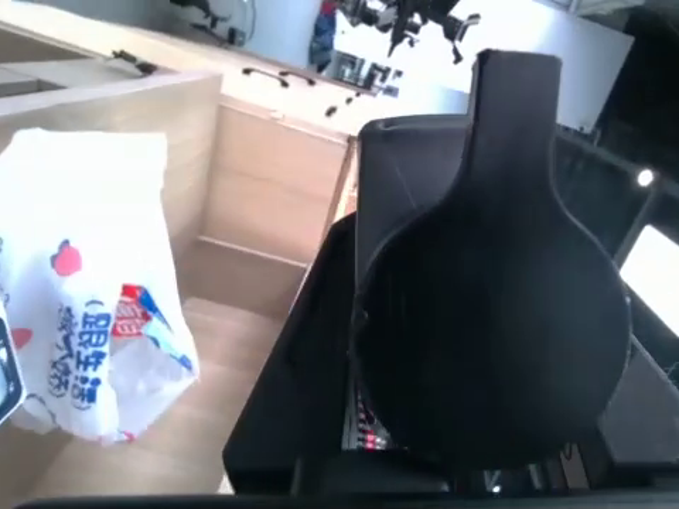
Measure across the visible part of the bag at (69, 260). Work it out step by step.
Actual size ≈ 28.6 cm
Edges: (51, 133), (95, 440)
Size in the image = √((95 - 51)² + (440 - 133)²) = 310 px
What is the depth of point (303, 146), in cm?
89.7
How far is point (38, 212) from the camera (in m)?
0.36
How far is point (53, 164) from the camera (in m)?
0.36
